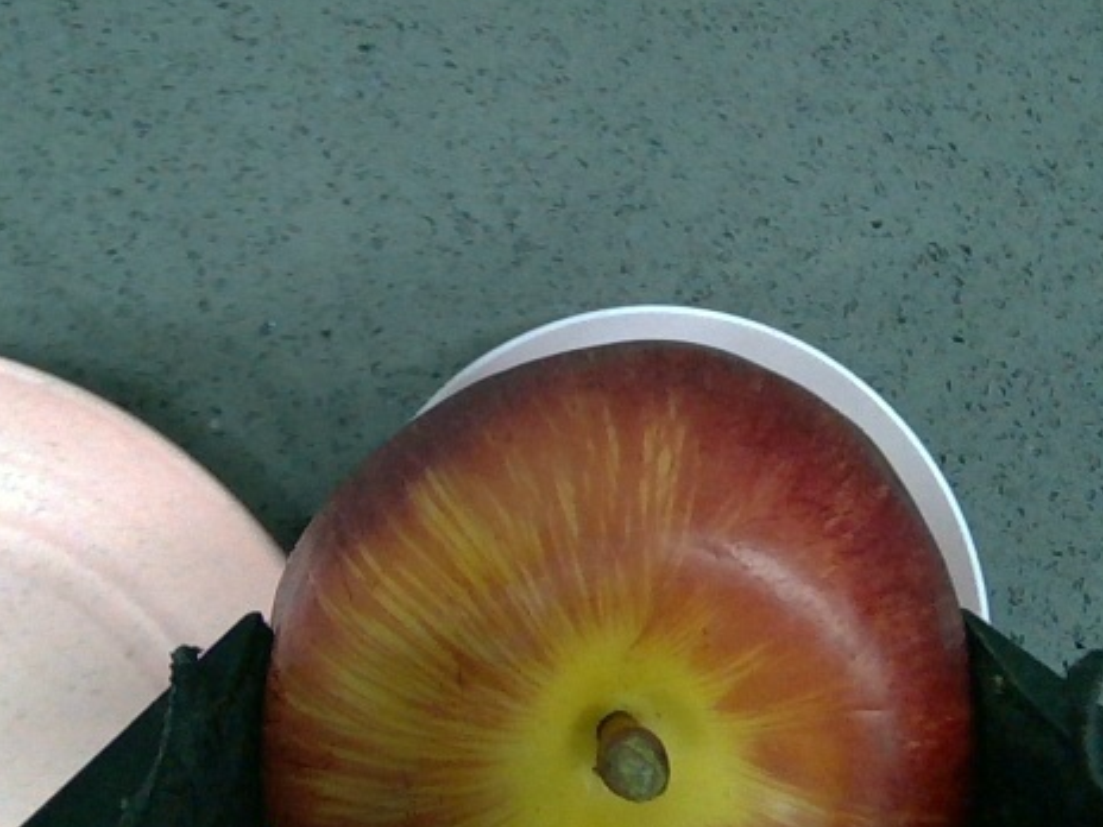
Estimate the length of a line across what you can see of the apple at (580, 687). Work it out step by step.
Real size ≈ 6.5 cm
Opposite edges: (267, 687), (968, 687)
Size in the image = 968 - 267 = 701 px
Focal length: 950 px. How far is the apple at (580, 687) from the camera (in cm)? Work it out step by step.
Depth = focal length * real size / size in the image = 950 * 6.5 / 701 = 8.8 cm
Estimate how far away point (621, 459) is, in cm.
8.3
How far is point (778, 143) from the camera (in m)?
0.249
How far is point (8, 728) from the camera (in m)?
0.190
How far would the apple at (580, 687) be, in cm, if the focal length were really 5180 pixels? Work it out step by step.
Depth = focal length * real size / size in the image = 5180 * 6.5 / 701 = 48.0 cm
